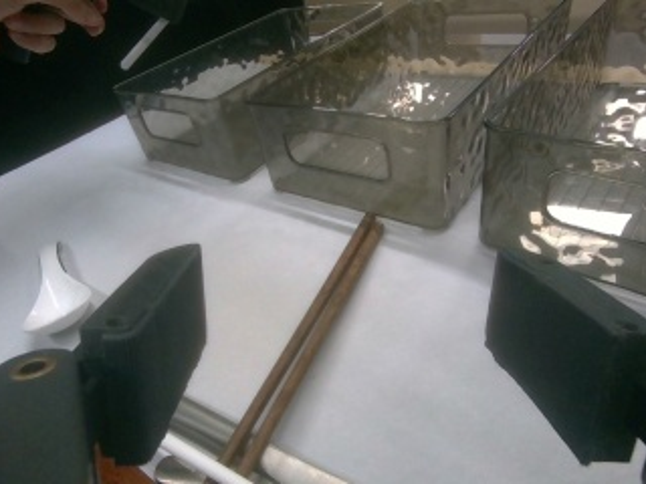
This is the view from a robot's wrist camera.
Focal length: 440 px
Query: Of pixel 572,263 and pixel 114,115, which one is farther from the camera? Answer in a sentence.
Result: Of pixel 114,115 and pixel 572,263, the more remote from the camera is pixel 114,115.
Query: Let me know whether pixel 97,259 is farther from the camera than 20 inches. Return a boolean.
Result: False
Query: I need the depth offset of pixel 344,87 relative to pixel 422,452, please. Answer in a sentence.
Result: The offset in depth of pixel 344,87 relative to pixel 422,452 is 9.2 inches.
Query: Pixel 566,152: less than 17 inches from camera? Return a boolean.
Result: True
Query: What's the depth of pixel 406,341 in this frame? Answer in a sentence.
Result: Measured from the camera, pixel 406,341 is 8.8 inches away.
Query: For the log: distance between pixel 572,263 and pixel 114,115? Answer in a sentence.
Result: A string stretched from pixel 572,263 to pixel 114,115 would measure 25.0 inches.
